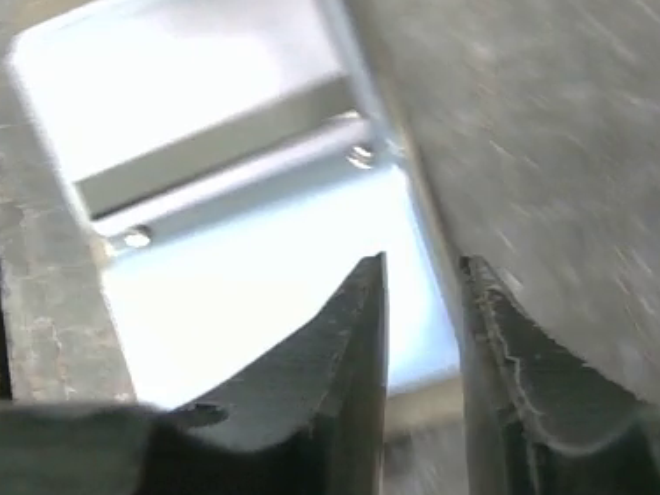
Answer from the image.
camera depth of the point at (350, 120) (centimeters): 20.9
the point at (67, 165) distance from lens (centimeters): 23.8
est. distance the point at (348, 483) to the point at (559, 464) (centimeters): 3.2
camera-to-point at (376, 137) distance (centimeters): 21.7
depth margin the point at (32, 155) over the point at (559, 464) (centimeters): 20.5
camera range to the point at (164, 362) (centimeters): 24.5
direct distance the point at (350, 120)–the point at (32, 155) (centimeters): 10.5
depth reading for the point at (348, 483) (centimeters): 7.2
